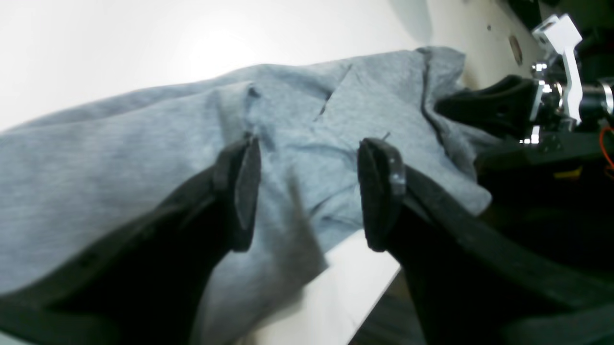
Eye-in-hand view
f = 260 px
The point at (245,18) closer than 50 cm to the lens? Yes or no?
Yes
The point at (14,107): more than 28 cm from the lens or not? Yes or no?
No
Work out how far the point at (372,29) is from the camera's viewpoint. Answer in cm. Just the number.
28.5
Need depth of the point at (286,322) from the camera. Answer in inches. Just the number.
7.3
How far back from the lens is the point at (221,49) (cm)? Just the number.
20.3
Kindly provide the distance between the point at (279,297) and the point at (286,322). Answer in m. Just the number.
0.020
